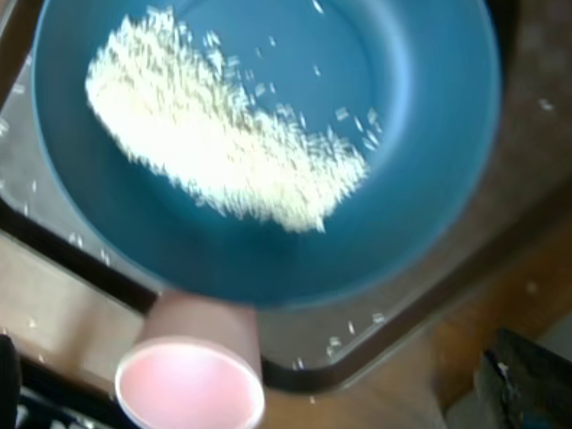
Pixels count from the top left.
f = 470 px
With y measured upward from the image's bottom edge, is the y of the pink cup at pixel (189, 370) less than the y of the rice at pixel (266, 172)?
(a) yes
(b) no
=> a
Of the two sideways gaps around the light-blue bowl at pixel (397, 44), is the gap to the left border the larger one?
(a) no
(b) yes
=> b
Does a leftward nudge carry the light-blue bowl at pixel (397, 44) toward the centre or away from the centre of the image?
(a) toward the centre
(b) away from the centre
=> a
